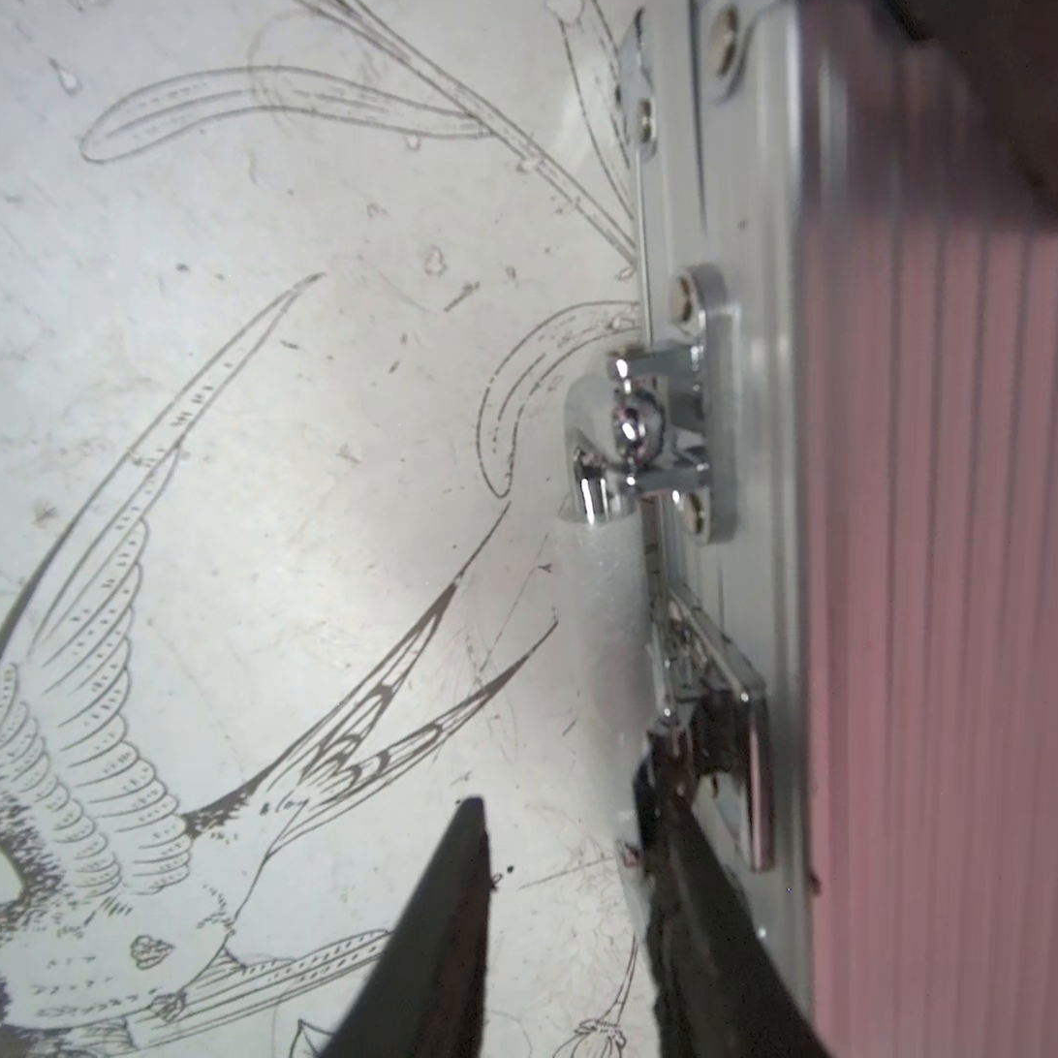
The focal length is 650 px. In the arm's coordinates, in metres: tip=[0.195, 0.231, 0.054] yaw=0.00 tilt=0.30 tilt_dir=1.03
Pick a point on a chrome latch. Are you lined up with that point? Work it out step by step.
Chrome latch: at (736, 750)
Spot straight below the gripper: (536, 667)
Gap right in the picture ≈ 0.026 m
Gap up in the picture ≈ 0.010 m, ignoring height (the point only appears below the landing spot because of the viewpoint)
Picture right, in the arm's axes = (cos(yaw), sin(yaw)) = (cos(0.00), sin(0.00)) = (1.000, 0.000)
Picture up, in the arm's axes = (-sin(yaw), cos(yaw)) = (0.000, 1.000)
Move = gap right × picture right + gap up × picture up = 0.026 × (1.000, 0.000) + 0.010 × (0.000, 1.000) = (0.026, 0.010) m
New position = tip + move = (0.195, 0.231) + (0.026, 0.010) = (0.221, 0.241) m
Length of the move = √(0.026² + 0.010²) = 0.028 m
Lined up (within 0.02 m)? 0.028 ≥ 0.02, so no
